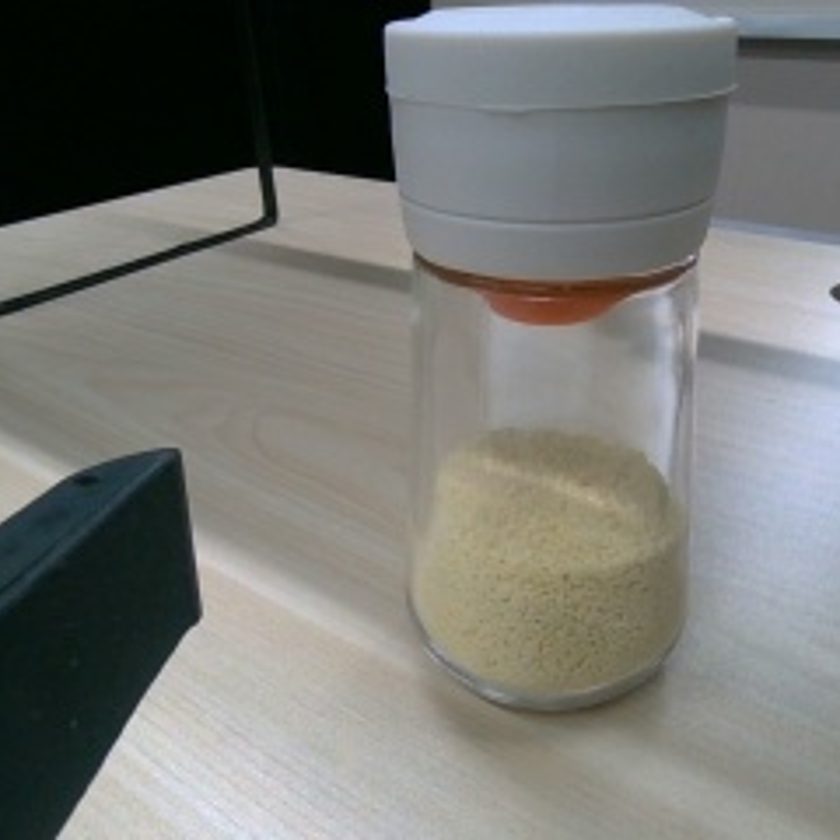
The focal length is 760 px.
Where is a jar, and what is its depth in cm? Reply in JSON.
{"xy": [558, 99], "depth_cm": 10.1}
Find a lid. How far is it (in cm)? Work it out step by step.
Position in the image: (519, 57)
Edge pixels: (386, 60), (733, 53)
Apparent span = √((733 − 386)² + (60 − 53)²) = 347 px
True span ≈ 5.0 cm
Depth = focal length × true span ÷ apparent span = 760 × 5.0 ÷ 347 = 11.0 cm
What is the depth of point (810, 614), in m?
0.191
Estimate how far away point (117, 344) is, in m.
0.340
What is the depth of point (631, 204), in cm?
11.0
